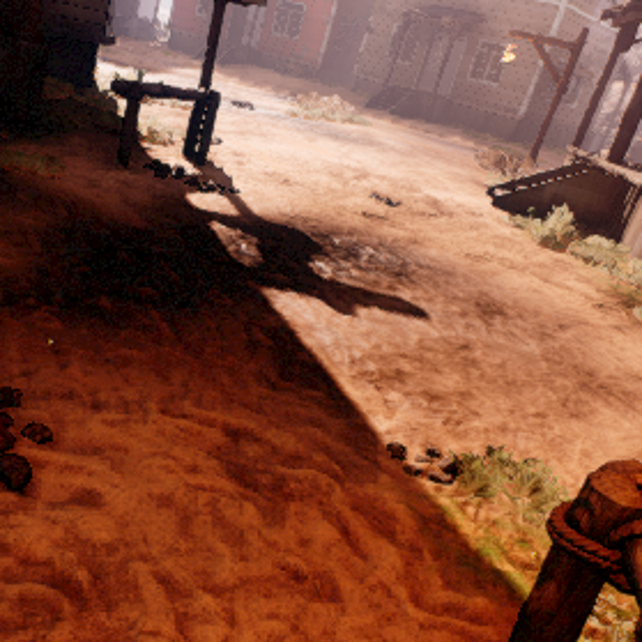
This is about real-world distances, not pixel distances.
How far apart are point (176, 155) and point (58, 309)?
605 centimetres

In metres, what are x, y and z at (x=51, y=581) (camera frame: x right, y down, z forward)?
(-0.85, 0.82, 2.17)

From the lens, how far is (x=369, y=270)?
688 centimetres

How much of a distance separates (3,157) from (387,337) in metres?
4.01

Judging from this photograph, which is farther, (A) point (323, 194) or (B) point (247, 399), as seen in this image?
(A) point (323, 194)

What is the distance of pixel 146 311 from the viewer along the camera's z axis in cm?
441

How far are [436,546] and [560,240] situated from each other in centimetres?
805

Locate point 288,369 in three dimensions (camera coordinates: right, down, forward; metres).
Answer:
(-0.21, 0.28, 4.25)

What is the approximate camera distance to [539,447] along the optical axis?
13.9 feet

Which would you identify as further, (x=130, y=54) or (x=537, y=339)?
(x=130, y=54)

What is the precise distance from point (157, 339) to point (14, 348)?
0.86m

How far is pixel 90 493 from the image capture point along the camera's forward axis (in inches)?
104

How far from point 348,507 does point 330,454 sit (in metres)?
0.45

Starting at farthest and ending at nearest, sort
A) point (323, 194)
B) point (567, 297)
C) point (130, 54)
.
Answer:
1. point (130, 54)
2. point (323, 194)
3. point (567, 297)

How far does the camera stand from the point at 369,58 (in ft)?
111

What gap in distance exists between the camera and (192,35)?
35.9 metres

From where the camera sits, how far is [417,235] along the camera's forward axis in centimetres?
885

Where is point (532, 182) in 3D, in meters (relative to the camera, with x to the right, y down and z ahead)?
(3.57, -2.39, 13.82)

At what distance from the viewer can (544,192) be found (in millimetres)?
12729

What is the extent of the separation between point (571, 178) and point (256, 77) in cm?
2110

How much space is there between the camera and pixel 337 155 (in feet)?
45.8

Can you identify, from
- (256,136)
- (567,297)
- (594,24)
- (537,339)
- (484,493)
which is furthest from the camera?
(594,24)

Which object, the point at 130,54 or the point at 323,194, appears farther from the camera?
the point at 130,54
